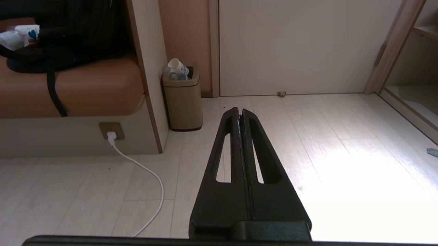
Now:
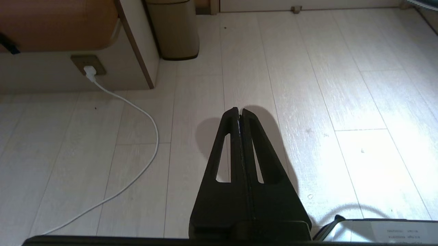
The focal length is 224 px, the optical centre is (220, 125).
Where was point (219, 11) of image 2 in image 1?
[219, 95]
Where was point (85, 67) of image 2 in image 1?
[108, 133]
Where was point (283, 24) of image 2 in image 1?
[271, 104]
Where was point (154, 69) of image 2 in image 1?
[164, 137]
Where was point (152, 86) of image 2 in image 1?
[161, 151]
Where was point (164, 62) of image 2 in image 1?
[172, 132]
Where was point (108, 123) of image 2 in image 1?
[119, 182]
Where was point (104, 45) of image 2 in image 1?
[131, 112]
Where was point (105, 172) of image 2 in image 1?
[111, 225]
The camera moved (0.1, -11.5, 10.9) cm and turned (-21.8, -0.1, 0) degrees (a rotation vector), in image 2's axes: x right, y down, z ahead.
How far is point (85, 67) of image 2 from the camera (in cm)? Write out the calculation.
Match in image 1: (108, 133)
Lens distortion: small
Without the rotation = (108, 133) rotated by (21.8, 0.1, 0) degrees = (102, 45)
Disparity in y = 45 - 67 = -22 px
Pixels from centre = 45 - 125 = -80 px
Depth = (focal length * move down - pixels from centre * move ahead) / disparity = (224 * (-11.5) - (-80) * 10.9) / (-22) = (-2576 - (-872)) / (-22) = -1704 / (-22) = 77.5 cm
